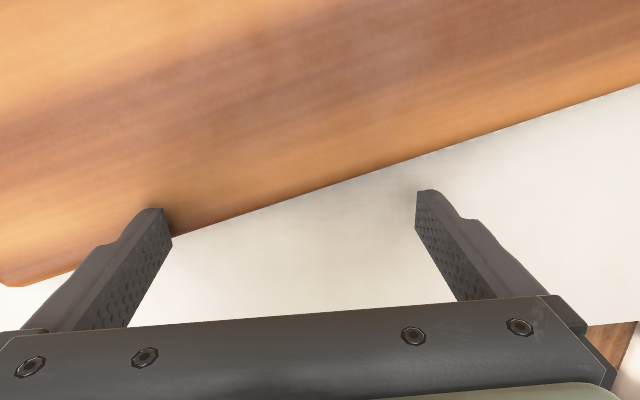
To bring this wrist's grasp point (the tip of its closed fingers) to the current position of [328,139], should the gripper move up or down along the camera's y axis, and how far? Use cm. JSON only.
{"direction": "up", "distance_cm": 3.3}

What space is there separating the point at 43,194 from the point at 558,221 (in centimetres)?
25.3

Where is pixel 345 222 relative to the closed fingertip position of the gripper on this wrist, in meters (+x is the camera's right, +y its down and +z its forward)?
(0.025, 0.004, 0.028)

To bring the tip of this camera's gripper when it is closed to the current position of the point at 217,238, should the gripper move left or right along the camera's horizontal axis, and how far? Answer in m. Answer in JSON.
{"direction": "left", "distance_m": 0.042}

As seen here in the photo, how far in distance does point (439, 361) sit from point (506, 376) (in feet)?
0.035

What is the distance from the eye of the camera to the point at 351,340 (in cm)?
6.9

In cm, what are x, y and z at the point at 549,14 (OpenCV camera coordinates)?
(8.5, -6.9, 13.4)

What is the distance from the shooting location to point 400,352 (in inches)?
2.58

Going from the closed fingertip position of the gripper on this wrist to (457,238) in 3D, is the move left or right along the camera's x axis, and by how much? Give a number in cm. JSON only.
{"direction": "right", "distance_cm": 5.9}

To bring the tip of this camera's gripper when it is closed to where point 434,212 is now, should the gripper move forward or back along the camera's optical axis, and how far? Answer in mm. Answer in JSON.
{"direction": "back", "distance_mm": 22}

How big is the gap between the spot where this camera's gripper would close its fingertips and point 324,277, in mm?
58

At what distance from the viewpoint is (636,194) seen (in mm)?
195

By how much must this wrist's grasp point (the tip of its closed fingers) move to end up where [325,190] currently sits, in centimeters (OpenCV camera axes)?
(1.5, -1.3, 2.0)

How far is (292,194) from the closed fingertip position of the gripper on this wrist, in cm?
1.1

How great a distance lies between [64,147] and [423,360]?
0.500 ft

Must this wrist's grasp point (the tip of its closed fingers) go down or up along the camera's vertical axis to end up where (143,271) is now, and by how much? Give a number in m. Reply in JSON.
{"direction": "down", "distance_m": 0.018}

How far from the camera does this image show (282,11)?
12.8 centimetres

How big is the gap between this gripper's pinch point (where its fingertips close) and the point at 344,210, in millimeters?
35

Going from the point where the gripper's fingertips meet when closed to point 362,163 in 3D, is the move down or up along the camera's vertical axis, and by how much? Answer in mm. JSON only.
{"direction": "up", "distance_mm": 24}

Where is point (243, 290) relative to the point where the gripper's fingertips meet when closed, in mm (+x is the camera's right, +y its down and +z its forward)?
(-32, 43, 43)
